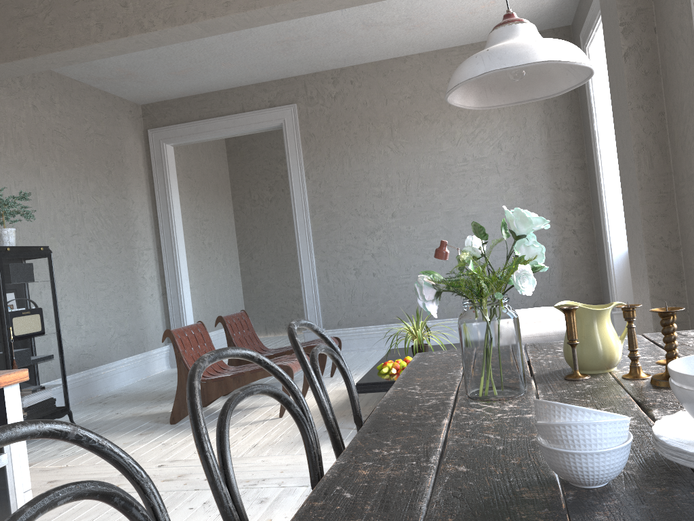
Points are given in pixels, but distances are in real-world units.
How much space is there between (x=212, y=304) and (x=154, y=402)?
3413 millimetres

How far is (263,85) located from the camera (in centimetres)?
716

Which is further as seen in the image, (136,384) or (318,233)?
(318,233)

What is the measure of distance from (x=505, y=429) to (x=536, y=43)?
2.88 feet

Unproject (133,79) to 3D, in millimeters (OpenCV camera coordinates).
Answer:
(-2609, -1973, 6532)

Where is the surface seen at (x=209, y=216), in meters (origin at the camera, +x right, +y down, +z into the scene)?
(-2.44, -0.65, 8.98)

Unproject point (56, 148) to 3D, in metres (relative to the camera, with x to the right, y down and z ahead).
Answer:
(-3.14, -1.11, 5.95)

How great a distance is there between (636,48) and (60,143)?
17.4ft

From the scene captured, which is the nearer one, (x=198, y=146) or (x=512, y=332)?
(x=512, y=332)

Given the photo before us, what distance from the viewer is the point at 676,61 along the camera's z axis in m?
3.18

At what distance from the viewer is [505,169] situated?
661cm

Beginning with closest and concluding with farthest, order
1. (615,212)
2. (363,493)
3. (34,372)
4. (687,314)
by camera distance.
(363,493), (687,314), (34,372), (615,212)

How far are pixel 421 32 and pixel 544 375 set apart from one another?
17.6 feet

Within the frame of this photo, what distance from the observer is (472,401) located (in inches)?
51.0

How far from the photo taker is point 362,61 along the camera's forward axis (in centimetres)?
683

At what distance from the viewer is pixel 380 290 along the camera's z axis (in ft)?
22.7

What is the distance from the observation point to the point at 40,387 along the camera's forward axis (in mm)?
4590

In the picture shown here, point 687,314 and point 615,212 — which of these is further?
point 615,212

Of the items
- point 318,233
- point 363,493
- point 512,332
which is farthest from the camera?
point 318,233

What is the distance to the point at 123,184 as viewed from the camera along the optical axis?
696cm

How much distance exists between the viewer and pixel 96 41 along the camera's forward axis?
4194 millimetres

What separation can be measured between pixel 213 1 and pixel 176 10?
27cm

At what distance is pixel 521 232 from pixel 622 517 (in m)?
0.71
